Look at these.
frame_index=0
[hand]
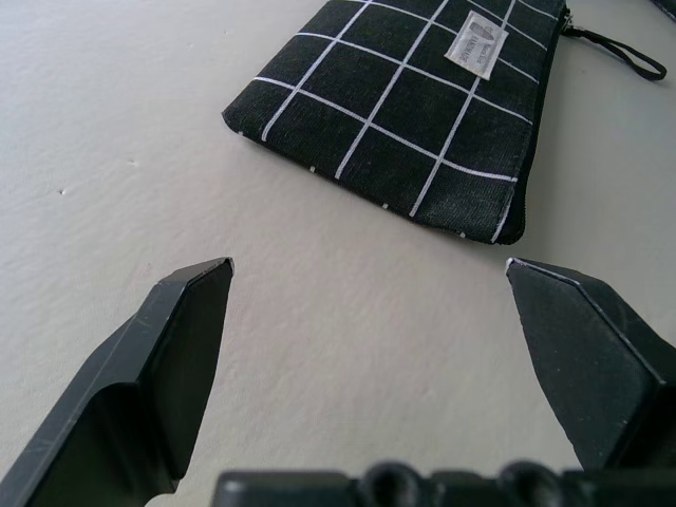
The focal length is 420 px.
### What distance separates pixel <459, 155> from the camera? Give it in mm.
191 mm

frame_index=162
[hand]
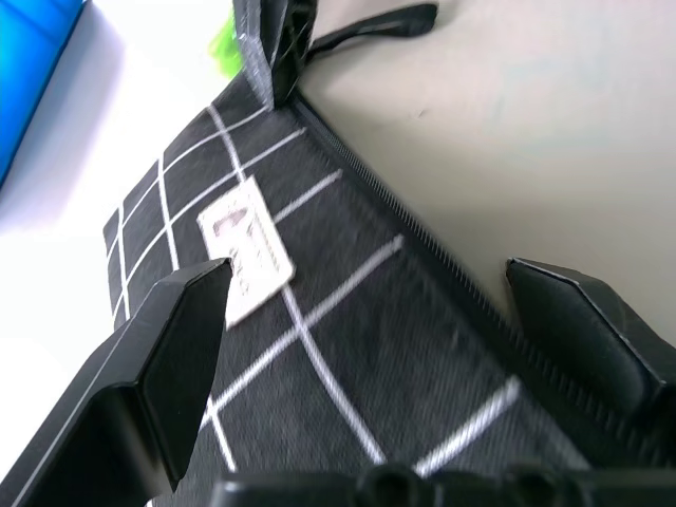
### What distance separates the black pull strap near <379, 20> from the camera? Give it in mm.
152 mm

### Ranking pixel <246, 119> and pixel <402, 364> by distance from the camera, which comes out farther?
Pixel <246, 119>

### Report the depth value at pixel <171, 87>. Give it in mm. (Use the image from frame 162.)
232 mm

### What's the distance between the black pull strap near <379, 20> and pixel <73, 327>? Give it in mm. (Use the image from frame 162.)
194 mm

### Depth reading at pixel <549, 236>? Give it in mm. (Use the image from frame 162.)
99 mm

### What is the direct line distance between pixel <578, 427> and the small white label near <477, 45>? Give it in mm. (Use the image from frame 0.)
220 mm

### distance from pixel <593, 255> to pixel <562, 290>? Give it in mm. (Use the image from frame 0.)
132 mm

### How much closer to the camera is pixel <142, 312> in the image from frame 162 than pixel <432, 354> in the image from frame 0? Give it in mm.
82 mm

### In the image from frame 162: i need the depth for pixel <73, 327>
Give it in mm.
197 mm

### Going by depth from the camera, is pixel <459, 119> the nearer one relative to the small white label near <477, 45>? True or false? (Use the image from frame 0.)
True

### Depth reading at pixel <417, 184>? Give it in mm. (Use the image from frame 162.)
122 mm

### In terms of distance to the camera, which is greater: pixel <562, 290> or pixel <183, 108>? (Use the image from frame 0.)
Pixel <183, 108>

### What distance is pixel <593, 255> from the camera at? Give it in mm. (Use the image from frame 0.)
189 mm

